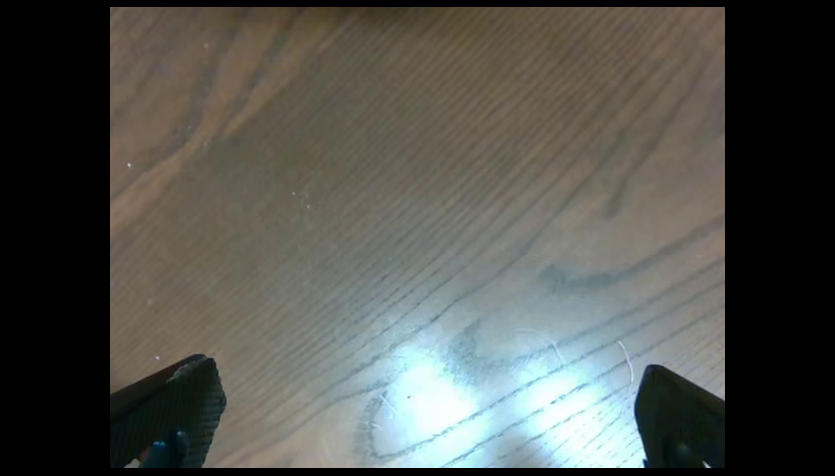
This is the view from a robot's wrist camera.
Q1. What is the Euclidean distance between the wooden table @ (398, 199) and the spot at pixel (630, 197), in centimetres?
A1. 13.7 cm

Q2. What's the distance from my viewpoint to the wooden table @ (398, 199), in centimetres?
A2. 25.9 cm

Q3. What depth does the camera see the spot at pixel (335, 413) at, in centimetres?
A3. 28.9 cm

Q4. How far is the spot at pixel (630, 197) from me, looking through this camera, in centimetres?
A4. 25.4 cm

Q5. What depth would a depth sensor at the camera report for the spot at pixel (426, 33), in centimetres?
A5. 24.0 cm

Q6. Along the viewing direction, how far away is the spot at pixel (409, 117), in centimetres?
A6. 25.0 cm

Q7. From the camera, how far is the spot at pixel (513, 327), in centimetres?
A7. 27.3 cm

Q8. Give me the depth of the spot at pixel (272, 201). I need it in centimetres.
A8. 26.2 cm

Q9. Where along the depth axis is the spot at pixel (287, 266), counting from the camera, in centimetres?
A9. 27.0 cm

